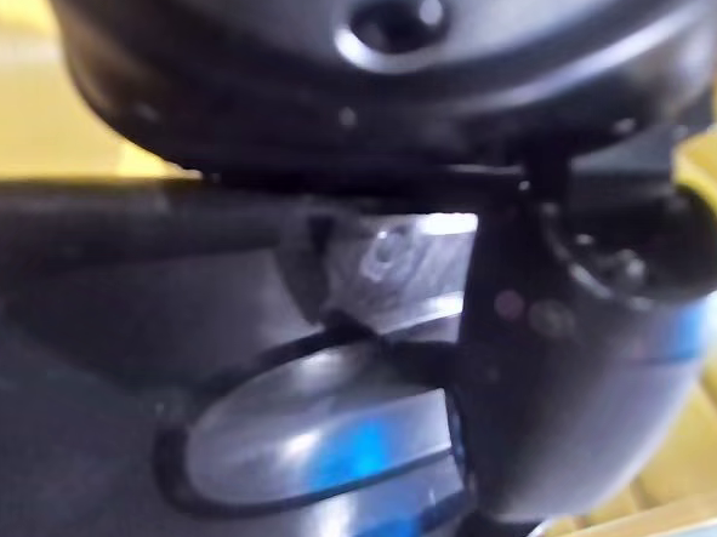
In the depth comparison of the spot at 47,57 and the spot at 205,428, the closer one is the spot at 205,428.
In the depth comparison of the spot at 470,106 and the spot at 296,457, the closer one is the spot at 470,106.
The depth of the spot at 263,381 is 7.9cm.
Measured from the camera, the spot at 375,367 is 8.9cm away.
The camera is separated from the spot at 333,375 by 8.6cm.
